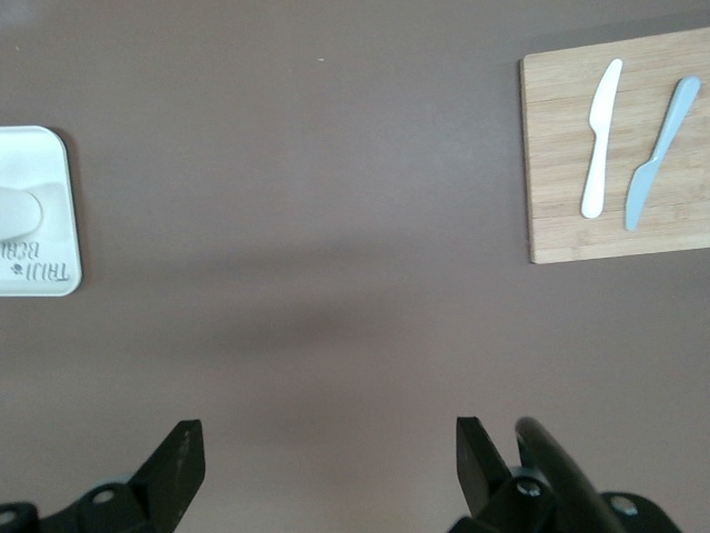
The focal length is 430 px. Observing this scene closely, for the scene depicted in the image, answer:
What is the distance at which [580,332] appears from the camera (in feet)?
1.745

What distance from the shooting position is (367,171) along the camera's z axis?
523 mm

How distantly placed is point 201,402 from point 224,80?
42.3 cm

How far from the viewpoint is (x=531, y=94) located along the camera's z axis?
48.0 centimetres

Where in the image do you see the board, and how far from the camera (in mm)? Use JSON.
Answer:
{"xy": [555, 167], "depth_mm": 491}

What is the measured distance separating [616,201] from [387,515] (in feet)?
1.656

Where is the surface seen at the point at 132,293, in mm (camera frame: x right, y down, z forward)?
(-303, 34, 574)

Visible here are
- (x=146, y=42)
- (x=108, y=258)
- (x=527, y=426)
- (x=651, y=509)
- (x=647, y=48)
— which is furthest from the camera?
(x=108, y=258)

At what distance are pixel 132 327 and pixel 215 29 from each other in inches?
15.64

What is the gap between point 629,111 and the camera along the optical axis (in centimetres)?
47.5

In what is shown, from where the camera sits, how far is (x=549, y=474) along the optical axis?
0.357 ft

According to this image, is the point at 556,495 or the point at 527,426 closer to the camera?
the point at 556,495

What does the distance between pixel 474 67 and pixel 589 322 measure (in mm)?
338

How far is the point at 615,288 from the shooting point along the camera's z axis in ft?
1.704

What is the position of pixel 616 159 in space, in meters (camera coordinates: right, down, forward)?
(0.294, -0.124, 0.484)

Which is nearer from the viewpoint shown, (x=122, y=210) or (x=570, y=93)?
(x=570, y=93)

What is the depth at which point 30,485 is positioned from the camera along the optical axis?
638 mm

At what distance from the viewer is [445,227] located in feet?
1.725
